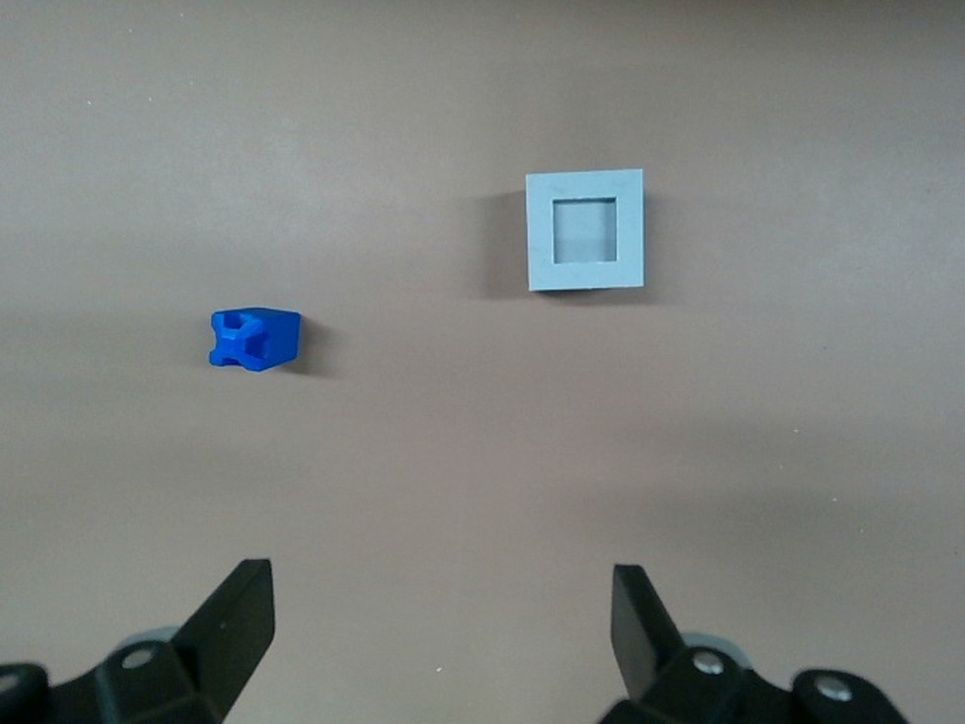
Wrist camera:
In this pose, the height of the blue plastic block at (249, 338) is 8.8 cm.
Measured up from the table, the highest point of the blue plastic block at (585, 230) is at 8.0 cm.
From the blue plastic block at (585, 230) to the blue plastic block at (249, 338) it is 28.5 cm.
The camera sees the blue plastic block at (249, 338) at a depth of 47.1 cm.
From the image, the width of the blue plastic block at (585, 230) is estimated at 8.9 cm.
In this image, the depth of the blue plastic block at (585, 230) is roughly 46.2 cm.
